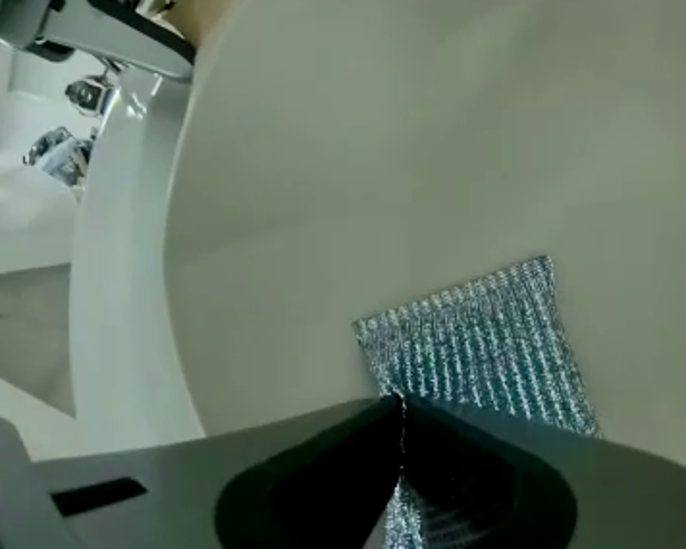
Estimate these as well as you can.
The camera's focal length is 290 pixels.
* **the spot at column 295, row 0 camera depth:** 0.104 m.
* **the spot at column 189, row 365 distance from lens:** 0.108 m.
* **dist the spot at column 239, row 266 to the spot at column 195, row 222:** 0.027 m.
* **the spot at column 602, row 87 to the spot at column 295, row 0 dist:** 0.147 m.
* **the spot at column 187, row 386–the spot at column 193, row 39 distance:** 0.160 m.
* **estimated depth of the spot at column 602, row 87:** 0.083 m.
